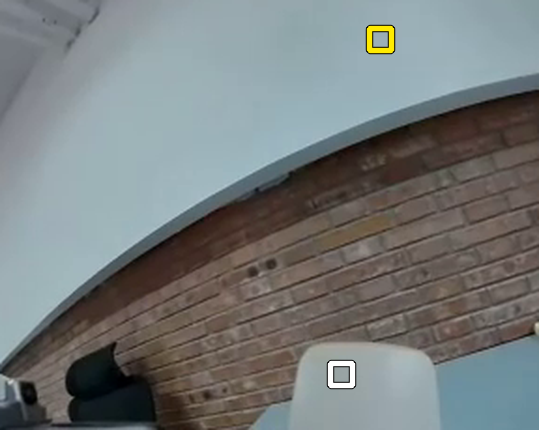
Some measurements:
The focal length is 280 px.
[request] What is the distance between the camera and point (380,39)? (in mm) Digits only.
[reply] 696
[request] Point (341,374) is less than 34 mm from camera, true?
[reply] No.
